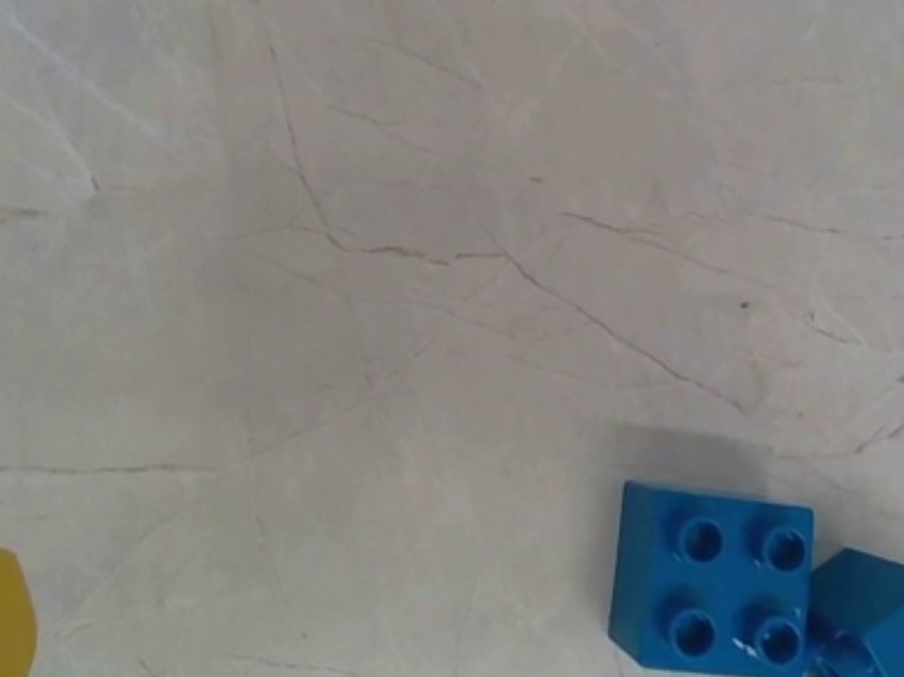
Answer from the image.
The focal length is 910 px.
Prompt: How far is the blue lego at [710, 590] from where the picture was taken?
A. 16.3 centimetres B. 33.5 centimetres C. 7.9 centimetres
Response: A.

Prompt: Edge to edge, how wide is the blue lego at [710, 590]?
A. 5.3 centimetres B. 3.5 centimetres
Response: B.

